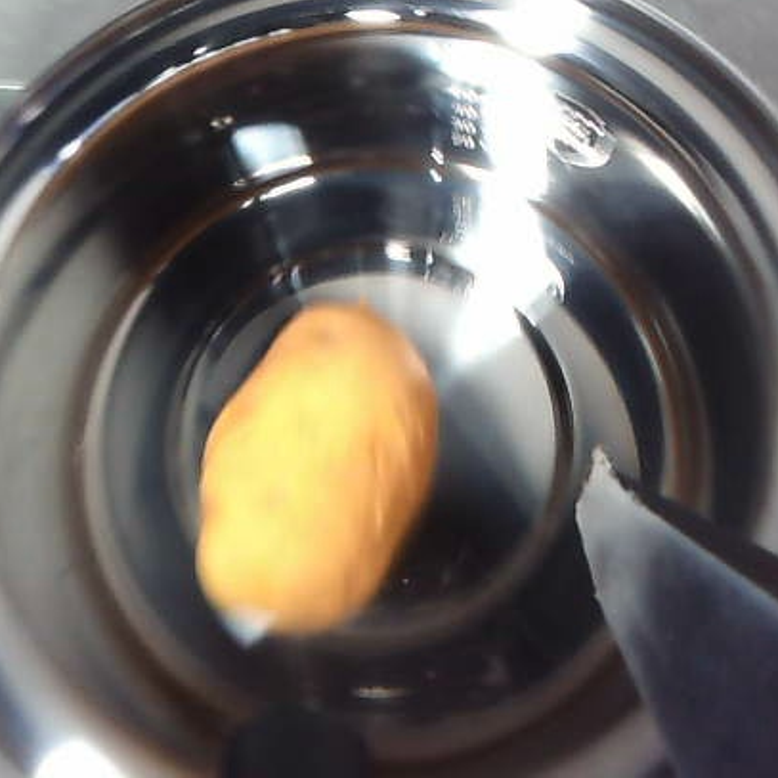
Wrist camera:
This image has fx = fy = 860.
How far to go forward till I'm level with the orange-brown potato (inches)? Tell me briefly.
3.2 inches.
How far apart sideways are the gripper tips and the orange-brown potato, and in what direction (inches)? Tell me briefly.
Best guess: 0.4 inches to the right.
